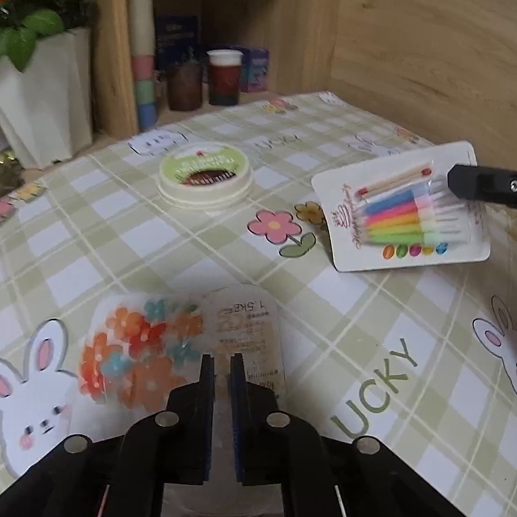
Measured from the camera, the green lid is 23.3 cm away.
Measured from the camera, the checked tablecloth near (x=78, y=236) is 21.6 cm away.
Straight-line distance, the checked tablecloth to the green lid near (x=205, y=176): 11.5 cm.
The green lid measures 7.9 cm across.
